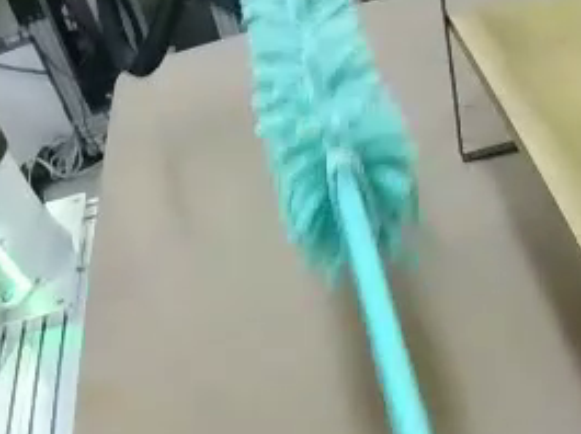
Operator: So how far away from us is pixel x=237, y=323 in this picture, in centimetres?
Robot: about 68.6 cm
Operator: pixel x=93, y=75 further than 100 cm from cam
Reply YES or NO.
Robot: YES
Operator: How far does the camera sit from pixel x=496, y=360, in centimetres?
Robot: about 58.7 cm
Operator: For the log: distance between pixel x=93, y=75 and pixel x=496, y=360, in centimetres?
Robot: about 214.2 cm
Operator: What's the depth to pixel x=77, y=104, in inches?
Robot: about 98.9 in
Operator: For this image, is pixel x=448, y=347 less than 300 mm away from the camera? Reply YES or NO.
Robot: NO
